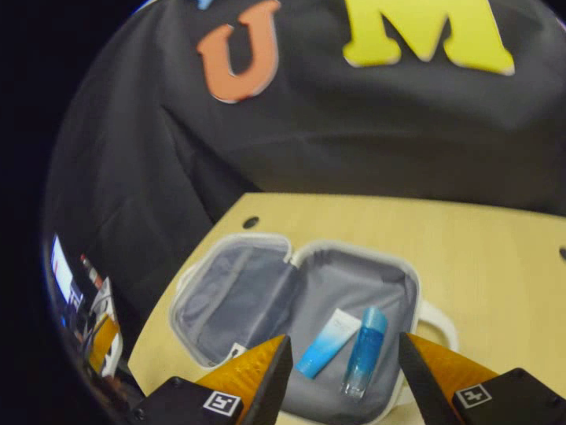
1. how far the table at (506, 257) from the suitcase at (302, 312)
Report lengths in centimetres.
roughly 38.6 centimetres
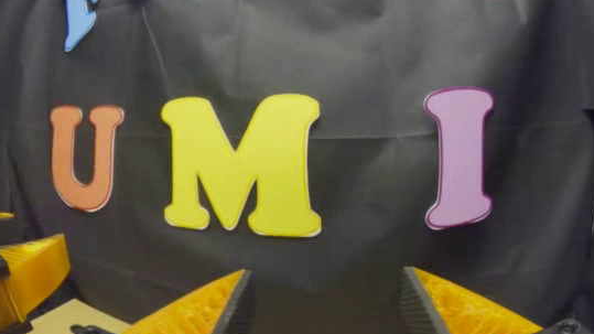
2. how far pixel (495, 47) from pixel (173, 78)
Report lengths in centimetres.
roughly 74.0 centimetres
